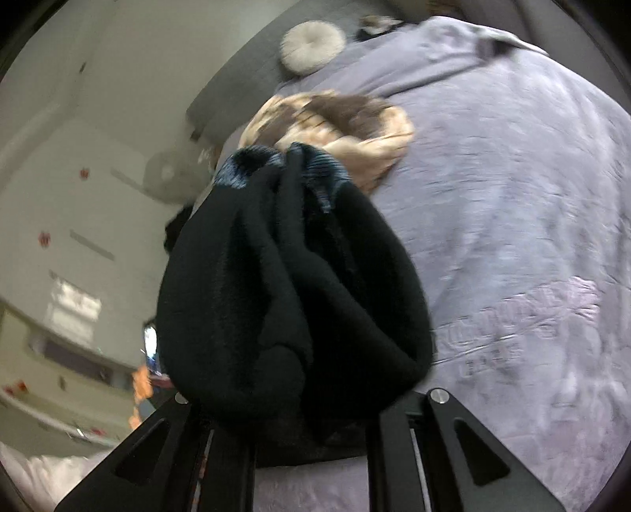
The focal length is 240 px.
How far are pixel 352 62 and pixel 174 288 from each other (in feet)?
3.35

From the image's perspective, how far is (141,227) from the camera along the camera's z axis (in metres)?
1.56

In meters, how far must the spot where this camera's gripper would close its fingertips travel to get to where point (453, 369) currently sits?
0.14

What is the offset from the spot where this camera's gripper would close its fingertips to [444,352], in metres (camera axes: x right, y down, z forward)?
(0.121, 0.041, 0.063)

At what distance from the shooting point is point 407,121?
33.3 cm

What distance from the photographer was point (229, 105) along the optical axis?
1.25m

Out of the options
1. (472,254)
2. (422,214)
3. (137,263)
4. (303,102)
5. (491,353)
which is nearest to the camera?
(491,353)

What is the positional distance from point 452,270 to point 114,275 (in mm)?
1929

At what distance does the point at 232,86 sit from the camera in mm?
1136

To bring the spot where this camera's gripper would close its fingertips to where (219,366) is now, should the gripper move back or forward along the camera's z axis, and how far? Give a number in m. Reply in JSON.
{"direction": "back", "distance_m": 0.073}

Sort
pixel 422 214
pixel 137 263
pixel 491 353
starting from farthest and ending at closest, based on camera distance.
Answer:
pixel 137 263 → pixel 422 214 → pixel 491 353

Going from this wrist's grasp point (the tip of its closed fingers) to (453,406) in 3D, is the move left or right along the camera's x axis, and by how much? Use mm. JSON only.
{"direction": "right", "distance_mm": 46}

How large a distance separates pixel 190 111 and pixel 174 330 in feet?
6.04

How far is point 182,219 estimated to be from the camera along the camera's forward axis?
1581 mm

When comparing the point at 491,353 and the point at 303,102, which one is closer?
the point at 491,353

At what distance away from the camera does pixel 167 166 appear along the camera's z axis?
156.0 centimetres

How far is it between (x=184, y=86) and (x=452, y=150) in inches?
68.18

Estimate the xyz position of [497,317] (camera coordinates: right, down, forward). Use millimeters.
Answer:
(164, 44, 168)

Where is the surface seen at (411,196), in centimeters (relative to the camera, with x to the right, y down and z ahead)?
(12.7, -9.4, 28.7)

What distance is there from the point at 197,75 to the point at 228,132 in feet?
1.65

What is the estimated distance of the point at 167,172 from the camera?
1.59 metres

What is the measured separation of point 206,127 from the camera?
54.70 inches

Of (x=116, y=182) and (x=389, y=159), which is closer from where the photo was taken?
(x=389, y=159)

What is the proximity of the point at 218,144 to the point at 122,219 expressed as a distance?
37.23 inches

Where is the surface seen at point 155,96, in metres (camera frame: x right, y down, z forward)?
(-1.137, -1.243, 1.142)

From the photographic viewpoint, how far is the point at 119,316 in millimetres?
1302

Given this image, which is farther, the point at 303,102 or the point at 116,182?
the point at 116,182
